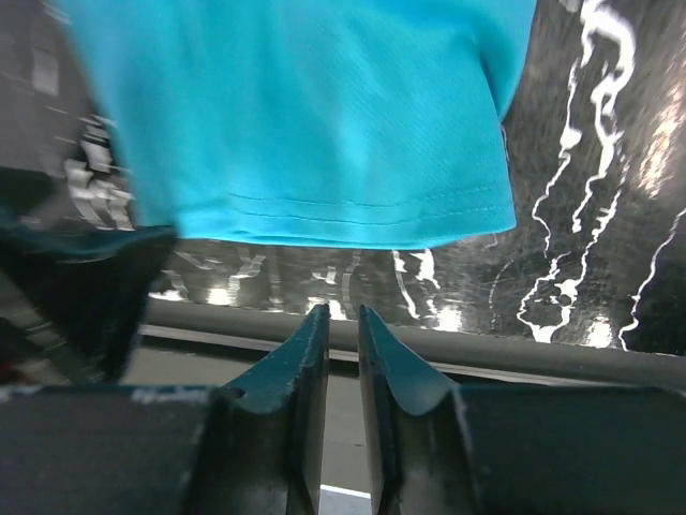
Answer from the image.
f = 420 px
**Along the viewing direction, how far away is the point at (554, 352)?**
~21.3 centimeters

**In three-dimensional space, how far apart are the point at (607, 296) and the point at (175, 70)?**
~21.1 centimeters

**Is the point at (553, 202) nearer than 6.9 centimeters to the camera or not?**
Nope

